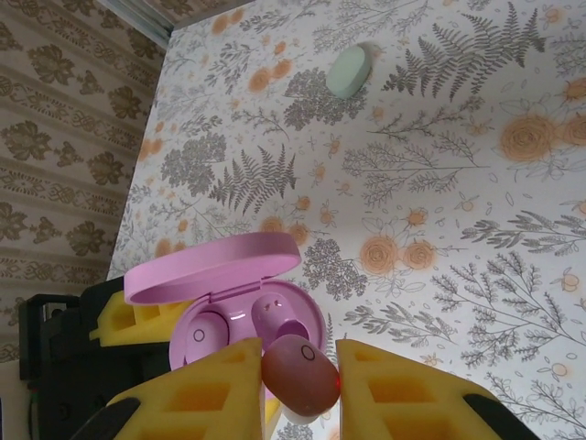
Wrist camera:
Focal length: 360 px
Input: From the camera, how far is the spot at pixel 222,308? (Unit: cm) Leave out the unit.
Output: 13.2
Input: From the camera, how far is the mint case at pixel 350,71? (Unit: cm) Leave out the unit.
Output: 41.7
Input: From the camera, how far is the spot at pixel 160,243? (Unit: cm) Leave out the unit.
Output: 58.1
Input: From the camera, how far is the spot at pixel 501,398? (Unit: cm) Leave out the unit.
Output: 28.8
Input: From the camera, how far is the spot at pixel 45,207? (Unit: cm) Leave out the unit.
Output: 62.5
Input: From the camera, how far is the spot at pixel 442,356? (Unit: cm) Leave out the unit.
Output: 31.9
